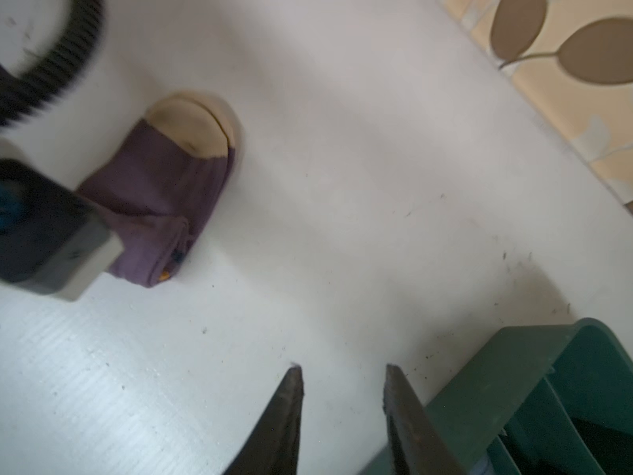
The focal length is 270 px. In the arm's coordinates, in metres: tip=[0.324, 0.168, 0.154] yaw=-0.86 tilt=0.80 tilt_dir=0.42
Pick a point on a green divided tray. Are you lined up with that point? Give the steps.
Green divided tray: at (551, 403)
Going straight down, the gripper lands at: (291, 344)
Gap right in the image ≈ 0.194 m
Gap up in the image ≈ -0.041 m
Image right, in the arm's axes = (cos(yaw), sin(yaw)) = (cos(-0.86), sin(-0.86)) = (0.652, -0.758)
Image up, in the arm's axes = (-sin(yaw), cos(yaw)) = (0.758, 0.652)
Move = gap right × image right + gap up × image up = 0.194 × (0.652, -0.758) + (-0.041) × (0.758, 0.652) = (0.095, -0.174) m
Target = tip + move = (0.324, 0.168) + (0.095, -0.174) = (0.419, -0.006) m
Distance to move = √(0.095² + (-0.174)²) = 0.198 m
Lined up (within 0.02 m)? 0.198 ≥ 0.02, so no
